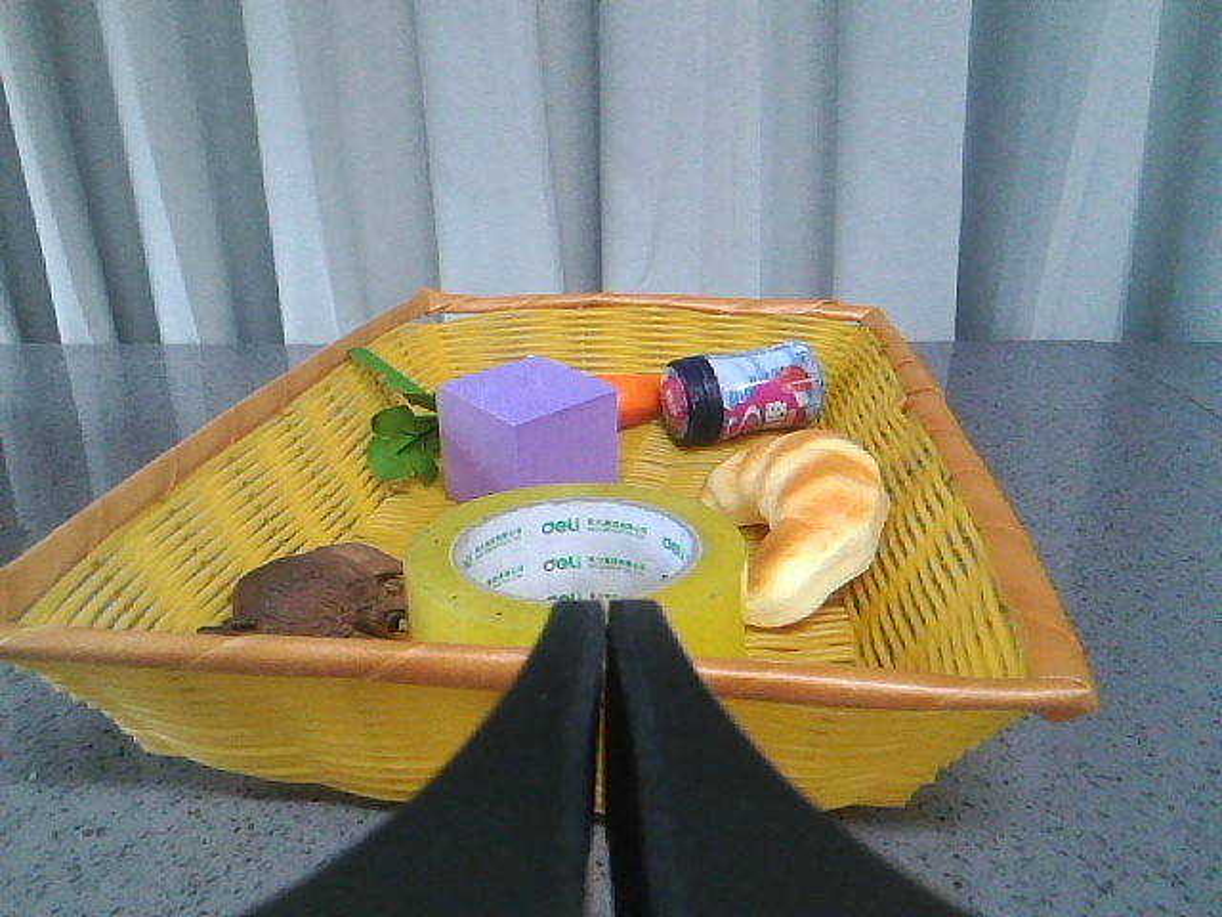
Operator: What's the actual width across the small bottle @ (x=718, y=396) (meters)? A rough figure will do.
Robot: 0.04m
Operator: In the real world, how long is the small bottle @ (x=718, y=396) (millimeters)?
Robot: 86mm
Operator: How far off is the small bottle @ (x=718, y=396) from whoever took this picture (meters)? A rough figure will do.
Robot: 0.49m
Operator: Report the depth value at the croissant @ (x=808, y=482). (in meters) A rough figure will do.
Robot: 0.35m
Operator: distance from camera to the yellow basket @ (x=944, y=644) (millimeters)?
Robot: 275mm
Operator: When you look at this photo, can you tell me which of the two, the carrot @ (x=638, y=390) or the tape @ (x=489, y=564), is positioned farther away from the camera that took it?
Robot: the carrot
